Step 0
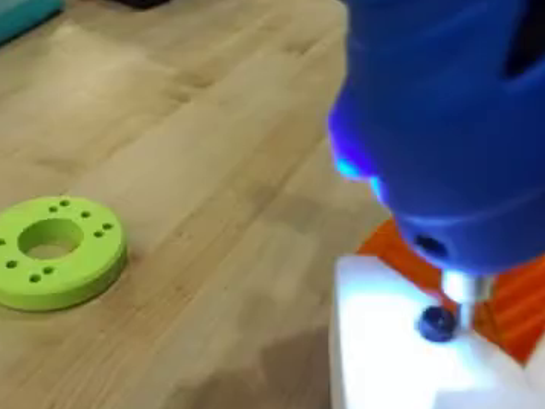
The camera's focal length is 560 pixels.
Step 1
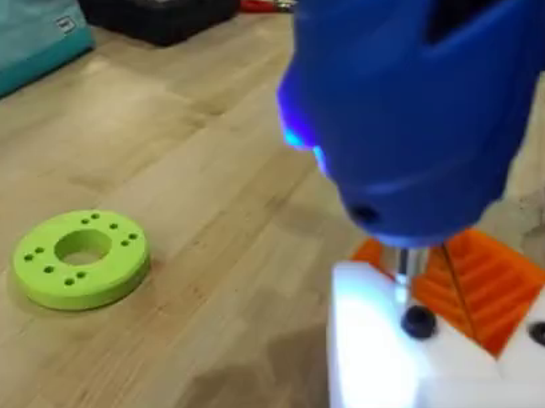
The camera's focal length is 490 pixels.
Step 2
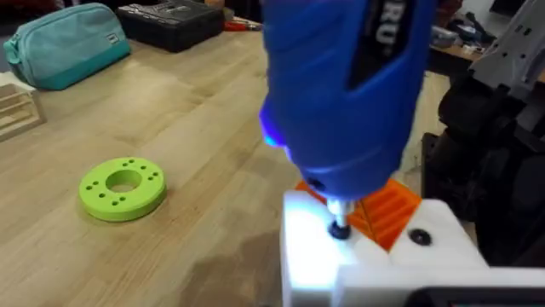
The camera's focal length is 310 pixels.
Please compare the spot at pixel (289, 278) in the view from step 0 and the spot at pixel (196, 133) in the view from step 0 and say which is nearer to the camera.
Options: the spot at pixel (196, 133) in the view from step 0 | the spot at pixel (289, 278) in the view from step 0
the spot at pixel (289, 278) in the view from step 0
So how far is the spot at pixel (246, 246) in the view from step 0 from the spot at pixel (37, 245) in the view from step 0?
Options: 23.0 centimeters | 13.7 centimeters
13.7 centimeters
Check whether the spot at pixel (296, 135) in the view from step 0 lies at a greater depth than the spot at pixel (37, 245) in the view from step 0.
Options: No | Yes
Yes
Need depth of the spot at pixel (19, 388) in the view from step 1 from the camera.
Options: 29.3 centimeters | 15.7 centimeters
29.3 centimeters
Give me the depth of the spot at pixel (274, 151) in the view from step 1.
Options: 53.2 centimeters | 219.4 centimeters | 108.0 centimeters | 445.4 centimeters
53.2 centimeters
